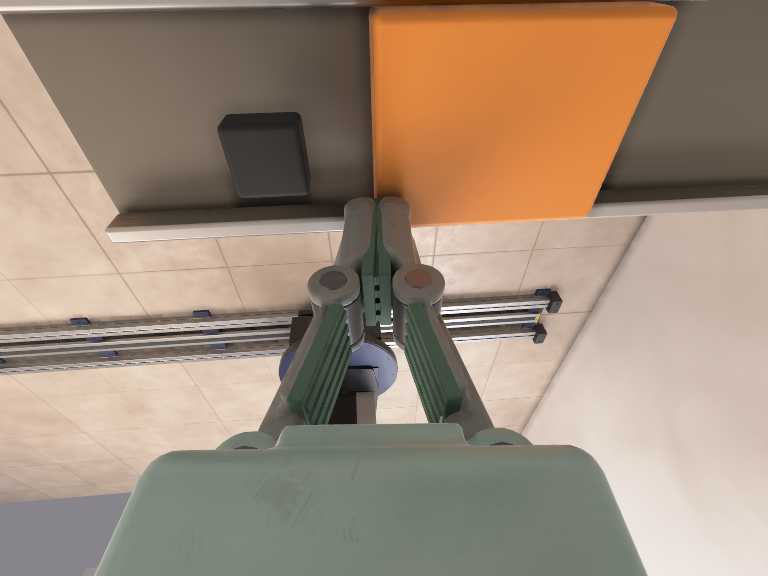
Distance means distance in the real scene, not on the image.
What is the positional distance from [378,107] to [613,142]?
8.6cm

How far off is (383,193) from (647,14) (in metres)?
0.093

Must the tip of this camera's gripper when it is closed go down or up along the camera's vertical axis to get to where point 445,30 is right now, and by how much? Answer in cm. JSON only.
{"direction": "up", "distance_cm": 5.7}

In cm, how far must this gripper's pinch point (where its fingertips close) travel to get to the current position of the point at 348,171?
4.2

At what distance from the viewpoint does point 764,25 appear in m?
0.130

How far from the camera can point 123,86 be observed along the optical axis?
128mm

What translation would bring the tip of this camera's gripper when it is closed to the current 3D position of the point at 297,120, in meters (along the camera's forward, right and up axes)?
(-0.027, -0.024, 0.034)

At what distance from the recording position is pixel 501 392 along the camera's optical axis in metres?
1.991

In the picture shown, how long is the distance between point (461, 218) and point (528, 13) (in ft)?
0.221

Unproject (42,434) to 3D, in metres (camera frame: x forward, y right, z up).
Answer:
(1.908, -1.814, -0.778)

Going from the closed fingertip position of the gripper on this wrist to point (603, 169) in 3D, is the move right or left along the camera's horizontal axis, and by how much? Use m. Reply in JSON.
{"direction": "right", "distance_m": 0.086}

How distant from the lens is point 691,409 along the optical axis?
3.600 ft

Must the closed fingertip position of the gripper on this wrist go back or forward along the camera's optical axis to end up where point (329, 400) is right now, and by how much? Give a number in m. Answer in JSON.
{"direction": "back", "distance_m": 0.042}

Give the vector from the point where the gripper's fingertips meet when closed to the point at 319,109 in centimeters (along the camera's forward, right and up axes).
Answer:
(0.3, -2.3, 5.2)

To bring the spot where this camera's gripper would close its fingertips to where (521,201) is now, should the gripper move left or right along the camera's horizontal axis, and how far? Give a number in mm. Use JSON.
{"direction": "right", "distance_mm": 57}

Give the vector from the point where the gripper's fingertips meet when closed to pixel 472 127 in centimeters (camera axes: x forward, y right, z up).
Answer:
(-1.4, 3.2, 3.8)

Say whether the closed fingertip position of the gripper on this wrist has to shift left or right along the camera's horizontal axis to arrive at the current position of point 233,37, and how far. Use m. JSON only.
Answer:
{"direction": "left", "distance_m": 0.048}

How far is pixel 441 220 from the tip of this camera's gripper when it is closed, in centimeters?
3.0

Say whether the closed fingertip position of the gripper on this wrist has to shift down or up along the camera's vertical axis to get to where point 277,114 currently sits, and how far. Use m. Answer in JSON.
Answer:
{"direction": "up", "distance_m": 0.037}

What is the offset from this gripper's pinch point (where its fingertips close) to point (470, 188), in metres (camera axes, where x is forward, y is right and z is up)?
(0.002, 0.035, 0.022)
